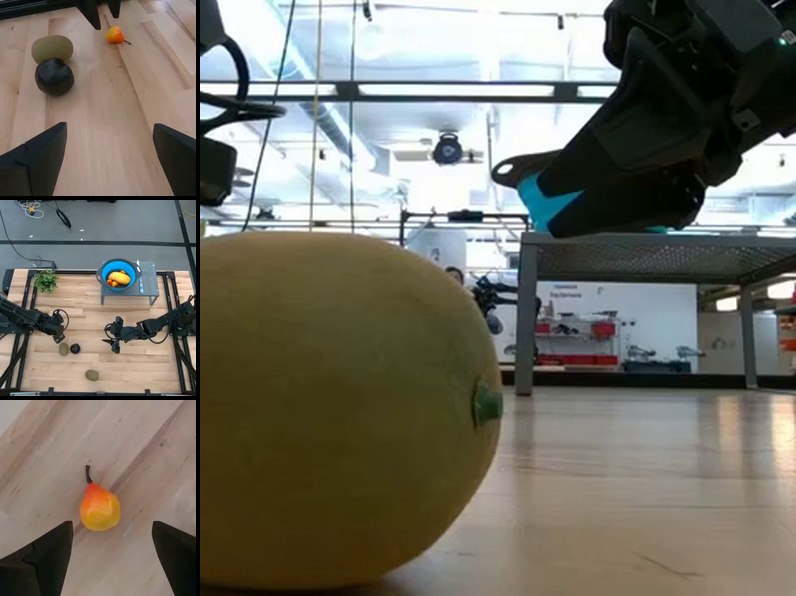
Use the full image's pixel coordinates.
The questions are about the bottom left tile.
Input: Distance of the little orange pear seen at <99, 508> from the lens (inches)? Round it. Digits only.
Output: 5
